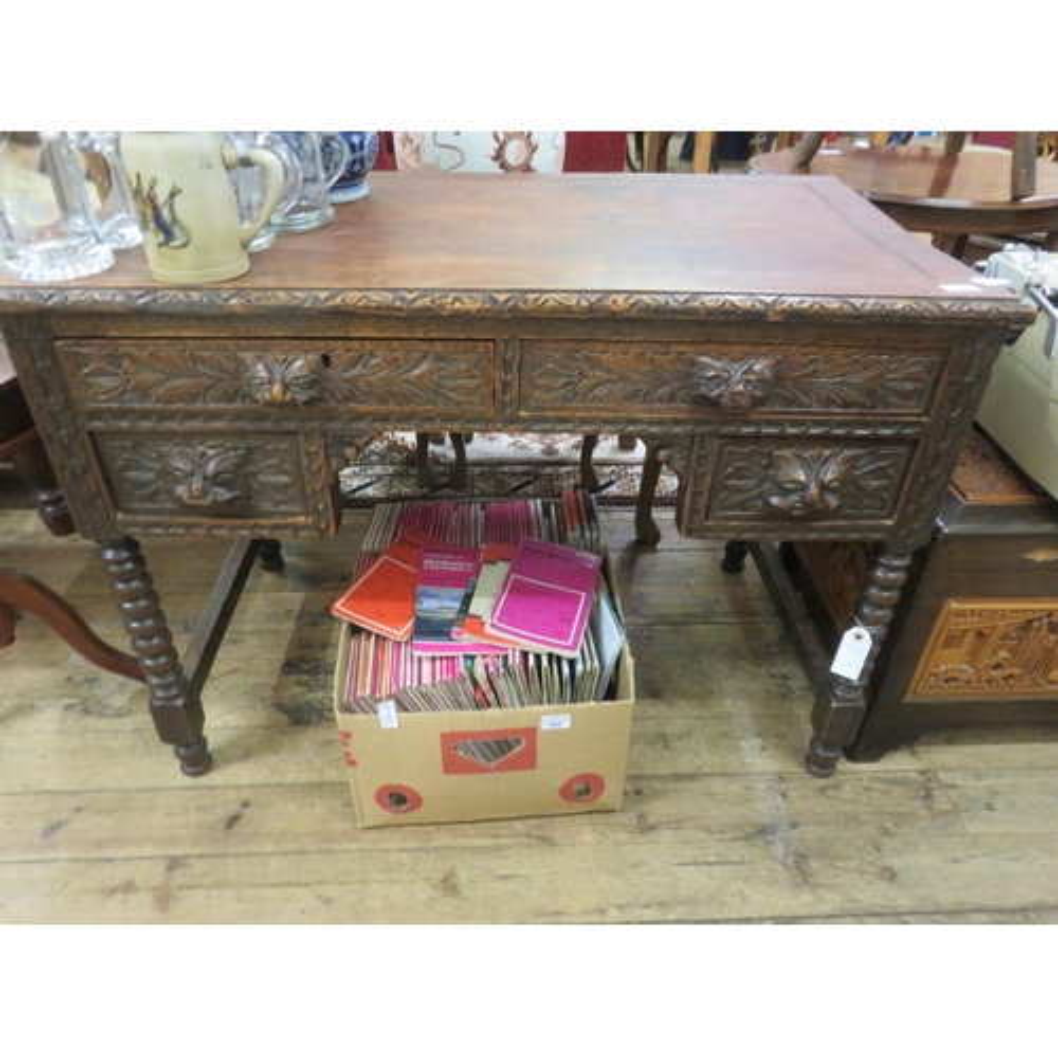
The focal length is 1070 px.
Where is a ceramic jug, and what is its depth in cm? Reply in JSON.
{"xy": [195, 204], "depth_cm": 114.0}
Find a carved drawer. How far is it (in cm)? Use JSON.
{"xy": [282, 373], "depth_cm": 119.9}
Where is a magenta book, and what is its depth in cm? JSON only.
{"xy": [546, 597], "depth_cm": 151.9}
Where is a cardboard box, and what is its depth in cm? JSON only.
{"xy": [470, 786], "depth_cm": 150.0}
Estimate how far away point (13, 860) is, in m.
1.491
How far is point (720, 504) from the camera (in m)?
1.332
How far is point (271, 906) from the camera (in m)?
1.442
